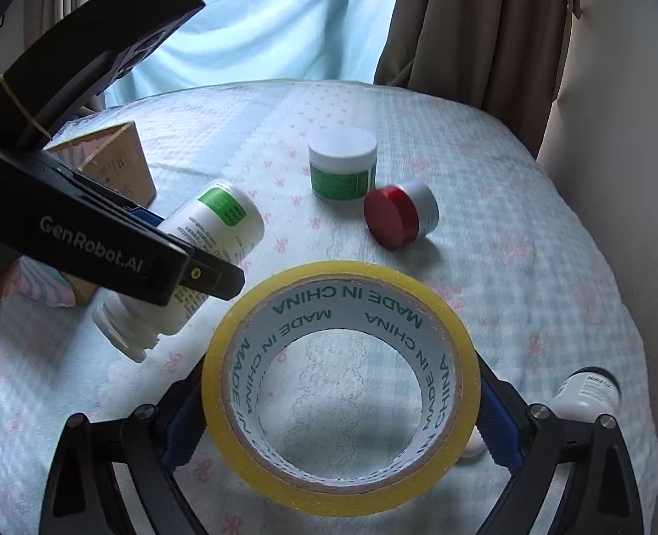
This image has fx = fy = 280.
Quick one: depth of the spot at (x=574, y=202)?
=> It's 0.445 meters away.
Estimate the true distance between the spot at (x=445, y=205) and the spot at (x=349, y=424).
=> Somewhere around 0.227 meters.
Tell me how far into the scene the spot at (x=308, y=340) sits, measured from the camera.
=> About 0.171 meters from the camera.
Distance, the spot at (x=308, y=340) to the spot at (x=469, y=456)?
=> 0.121 meters
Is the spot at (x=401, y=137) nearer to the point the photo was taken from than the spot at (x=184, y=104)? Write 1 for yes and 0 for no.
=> 1
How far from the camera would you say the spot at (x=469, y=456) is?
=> 0.115 meters.
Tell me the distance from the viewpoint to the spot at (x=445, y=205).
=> That's 0.268 meters.
